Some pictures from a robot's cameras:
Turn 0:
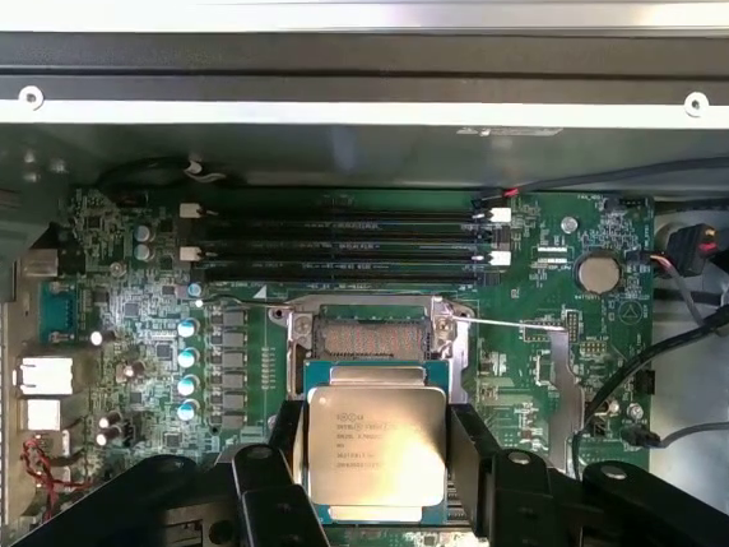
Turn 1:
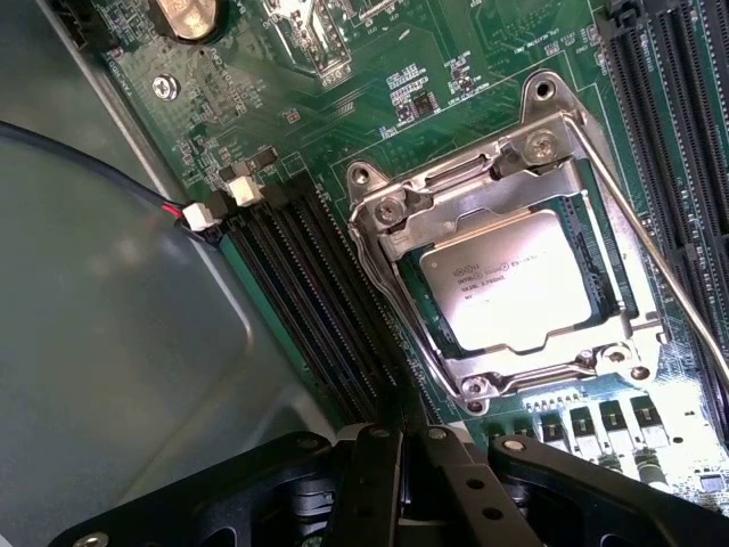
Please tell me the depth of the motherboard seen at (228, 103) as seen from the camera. 143 millimeters
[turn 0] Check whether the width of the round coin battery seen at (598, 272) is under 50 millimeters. yes
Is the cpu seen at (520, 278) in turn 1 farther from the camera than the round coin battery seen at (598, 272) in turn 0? no
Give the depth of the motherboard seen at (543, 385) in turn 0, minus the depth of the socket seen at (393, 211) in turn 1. 119 millimeters
